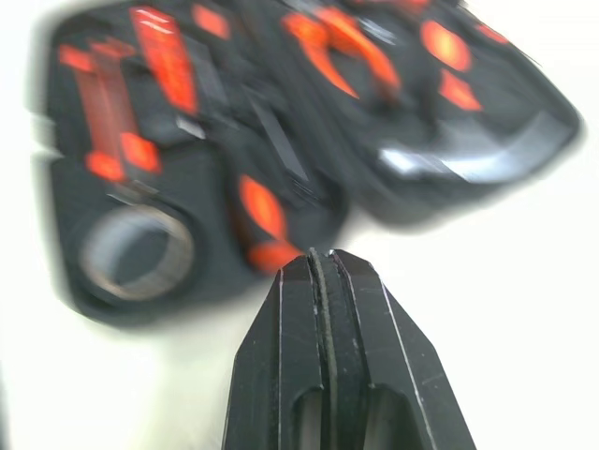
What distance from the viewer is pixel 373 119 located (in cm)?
22.7

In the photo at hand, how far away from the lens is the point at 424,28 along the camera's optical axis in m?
0.255

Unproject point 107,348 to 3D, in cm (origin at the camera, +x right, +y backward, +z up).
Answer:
(-9.1, -17.1, -5.7)

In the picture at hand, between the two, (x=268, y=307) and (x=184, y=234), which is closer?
(x=268, y=307)

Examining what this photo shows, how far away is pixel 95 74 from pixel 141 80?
31mm

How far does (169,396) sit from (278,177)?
117 mm

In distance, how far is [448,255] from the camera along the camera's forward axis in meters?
0.194

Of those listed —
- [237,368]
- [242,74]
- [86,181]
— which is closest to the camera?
[237,368]

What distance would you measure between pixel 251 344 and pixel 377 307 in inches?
0.93

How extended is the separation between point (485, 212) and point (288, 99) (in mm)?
133

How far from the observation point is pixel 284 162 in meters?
0.204

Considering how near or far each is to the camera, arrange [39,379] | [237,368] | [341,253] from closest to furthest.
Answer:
[237,368] → [341,253] → [39,379]

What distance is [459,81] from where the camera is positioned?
0.225 metres

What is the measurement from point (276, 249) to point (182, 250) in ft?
0.151

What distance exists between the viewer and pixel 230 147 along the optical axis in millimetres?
211

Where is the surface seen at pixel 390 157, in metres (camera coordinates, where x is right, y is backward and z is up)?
(0.051, -0.206, 0.039)

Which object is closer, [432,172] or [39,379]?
[39,379]

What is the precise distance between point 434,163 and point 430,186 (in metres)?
0.013

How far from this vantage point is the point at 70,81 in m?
0.238

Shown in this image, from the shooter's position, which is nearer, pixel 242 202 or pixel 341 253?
pixel 341 253

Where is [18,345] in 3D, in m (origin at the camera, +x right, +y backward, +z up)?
(-0.134, -0.173, -0.056)

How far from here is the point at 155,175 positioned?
0.200 m

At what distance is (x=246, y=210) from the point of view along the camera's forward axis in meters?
0.183
